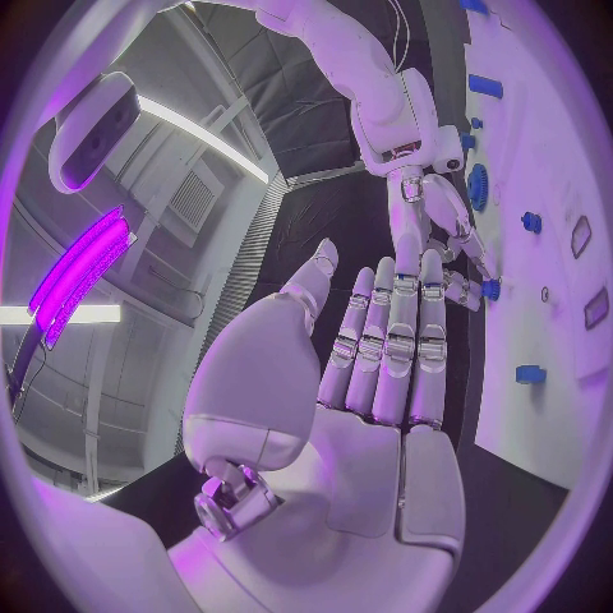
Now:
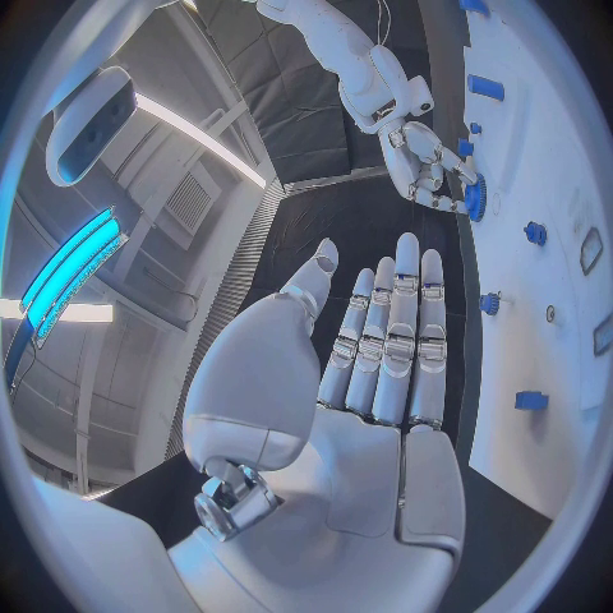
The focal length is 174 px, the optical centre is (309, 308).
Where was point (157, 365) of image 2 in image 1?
[165, 363]
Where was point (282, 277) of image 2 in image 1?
[287, 272]
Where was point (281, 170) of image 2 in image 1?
[284, 164]
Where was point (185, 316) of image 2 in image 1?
[192, 312]
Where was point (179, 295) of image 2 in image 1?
[185, 292]
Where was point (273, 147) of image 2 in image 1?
[276, 142]
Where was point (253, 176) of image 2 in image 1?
[256, 172]
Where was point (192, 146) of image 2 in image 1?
[193, 144]
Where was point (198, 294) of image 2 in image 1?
[204, 291]
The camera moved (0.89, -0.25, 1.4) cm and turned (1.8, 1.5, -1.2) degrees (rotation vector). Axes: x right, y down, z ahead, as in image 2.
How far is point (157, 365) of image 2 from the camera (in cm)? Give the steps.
In image 1: (165, 363)
Lens distortion: too large to triangulate
Depth by eye: about 145.6 cm
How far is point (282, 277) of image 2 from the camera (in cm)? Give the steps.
In image 1: (287, 272)
Lens distortion: too large to triangulate
Depth by eye: about 115.2 cm
